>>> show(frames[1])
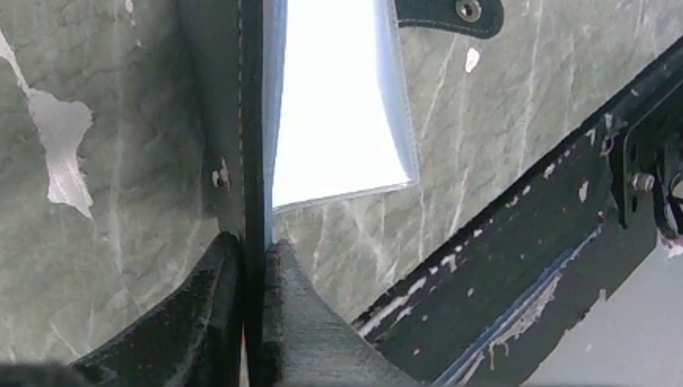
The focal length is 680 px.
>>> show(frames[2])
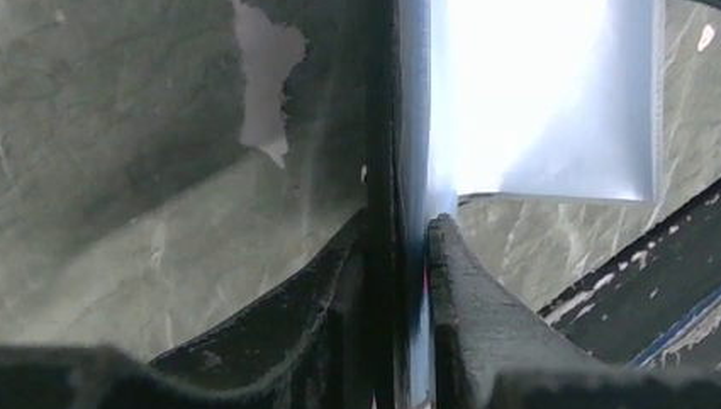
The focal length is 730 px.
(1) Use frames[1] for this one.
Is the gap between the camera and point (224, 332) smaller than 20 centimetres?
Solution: yes
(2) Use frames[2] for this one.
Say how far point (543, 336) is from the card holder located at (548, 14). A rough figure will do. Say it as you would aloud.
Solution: nine centimetres
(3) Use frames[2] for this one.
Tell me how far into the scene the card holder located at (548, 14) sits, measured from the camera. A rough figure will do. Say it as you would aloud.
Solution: sixteen centimetres
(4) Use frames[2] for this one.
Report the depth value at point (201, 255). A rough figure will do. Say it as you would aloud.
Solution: eighteen centimetres
